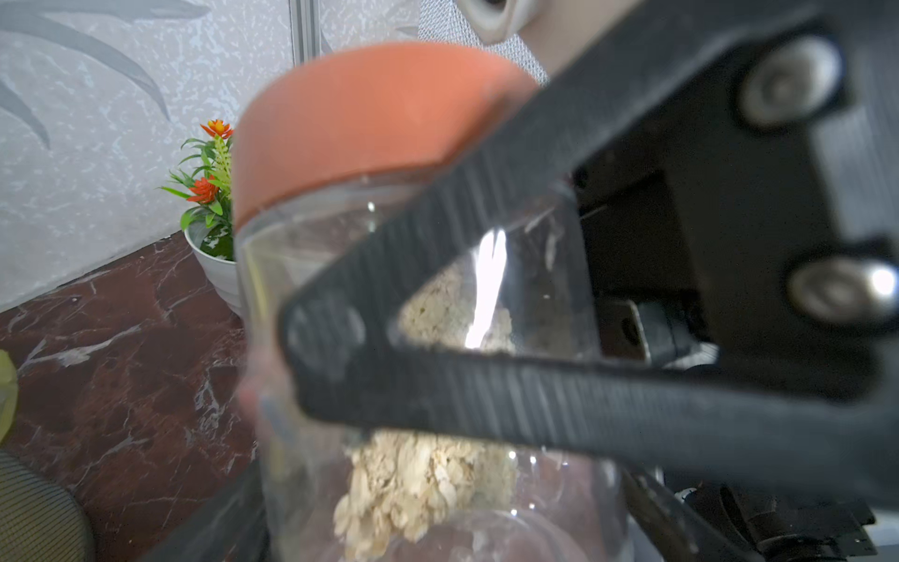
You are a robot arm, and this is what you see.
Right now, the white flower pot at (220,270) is three hundred seventeen millimetres from the gripper tips.
